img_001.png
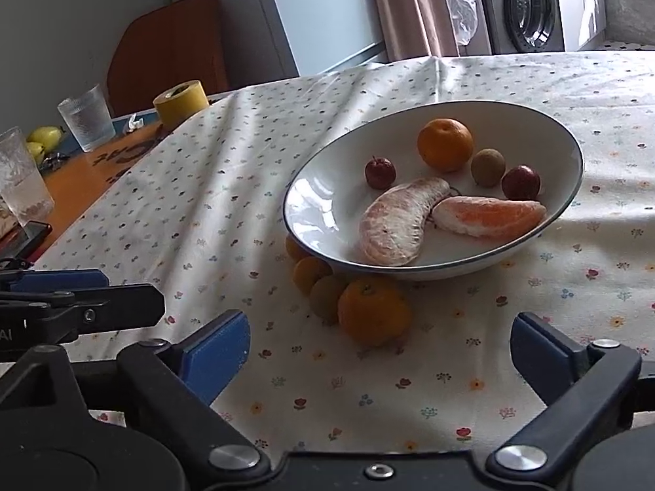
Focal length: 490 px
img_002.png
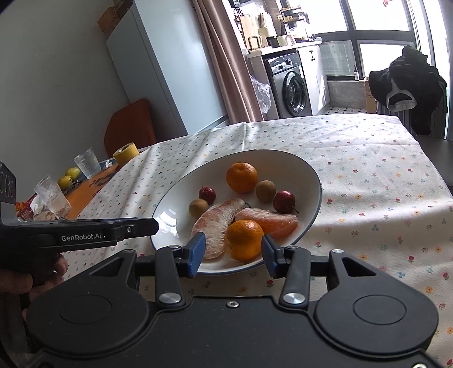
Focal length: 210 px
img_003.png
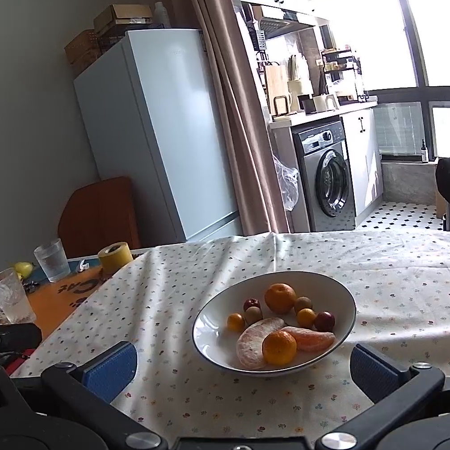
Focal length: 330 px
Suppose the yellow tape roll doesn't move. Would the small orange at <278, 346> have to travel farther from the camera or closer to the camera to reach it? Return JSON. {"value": "farther"}
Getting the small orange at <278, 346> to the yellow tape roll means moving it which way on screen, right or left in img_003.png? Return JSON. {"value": "left"}
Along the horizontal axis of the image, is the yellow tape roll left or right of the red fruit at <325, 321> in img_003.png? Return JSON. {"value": "left"}
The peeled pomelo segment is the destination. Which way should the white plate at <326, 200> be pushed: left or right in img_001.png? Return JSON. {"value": "right"}
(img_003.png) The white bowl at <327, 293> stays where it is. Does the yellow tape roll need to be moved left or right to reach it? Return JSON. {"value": "right"}
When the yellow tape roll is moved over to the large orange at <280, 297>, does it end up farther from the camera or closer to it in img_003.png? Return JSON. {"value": "closer"}
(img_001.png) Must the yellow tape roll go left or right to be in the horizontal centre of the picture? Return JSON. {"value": "right"}
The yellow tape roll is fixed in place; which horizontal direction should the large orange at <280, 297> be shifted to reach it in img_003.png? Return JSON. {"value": "left"}
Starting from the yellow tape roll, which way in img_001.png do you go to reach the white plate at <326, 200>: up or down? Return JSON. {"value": "down"}
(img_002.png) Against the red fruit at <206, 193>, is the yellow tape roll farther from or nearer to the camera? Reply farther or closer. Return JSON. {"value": "farther"}
